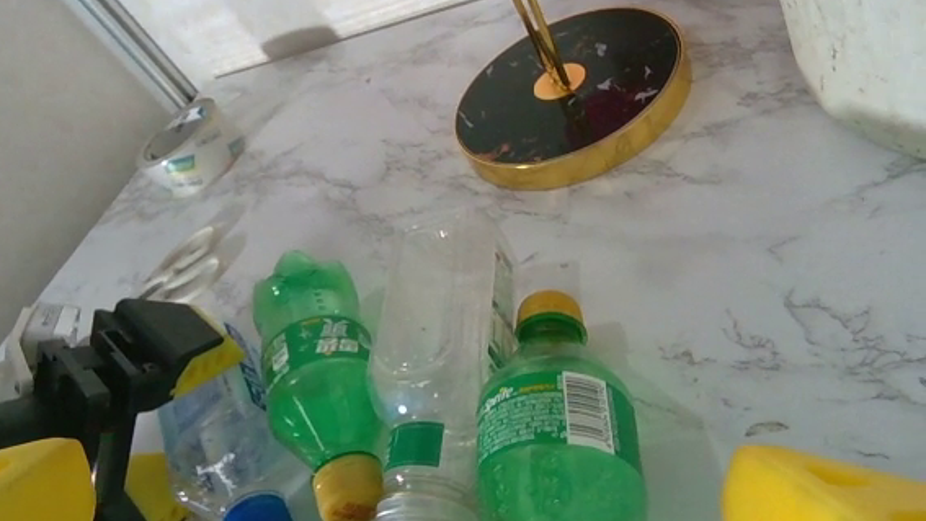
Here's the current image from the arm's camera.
How far would the fingers have to move in a straight line to touch the green bottles?
=> approx 13.7 centimeters
